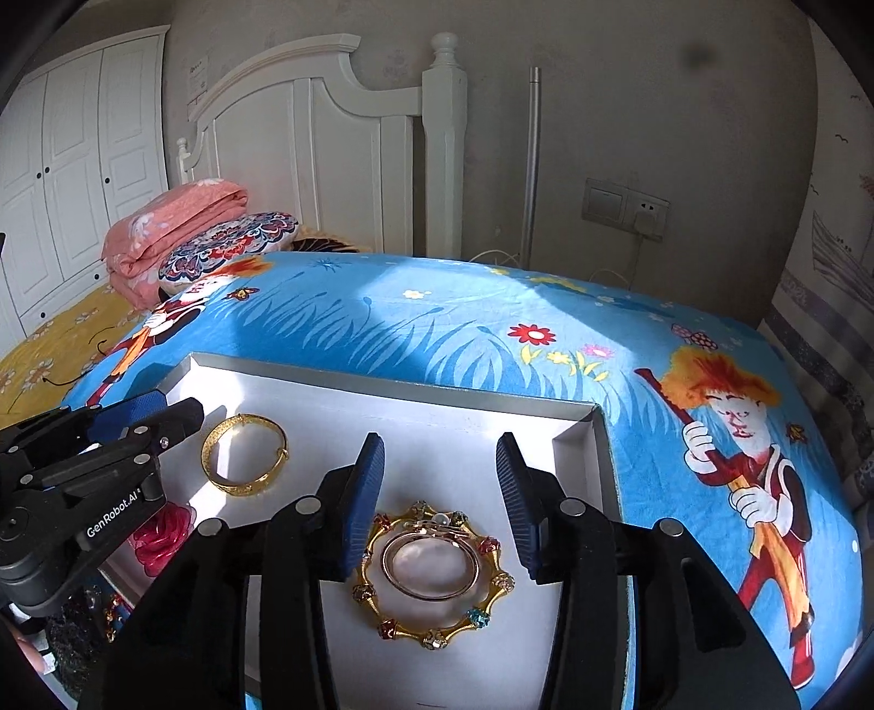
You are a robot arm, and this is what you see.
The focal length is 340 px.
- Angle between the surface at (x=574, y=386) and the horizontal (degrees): 0°
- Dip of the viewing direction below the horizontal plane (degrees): 38°
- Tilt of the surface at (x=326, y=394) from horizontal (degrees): 65°
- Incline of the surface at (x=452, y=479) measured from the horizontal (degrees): 3°
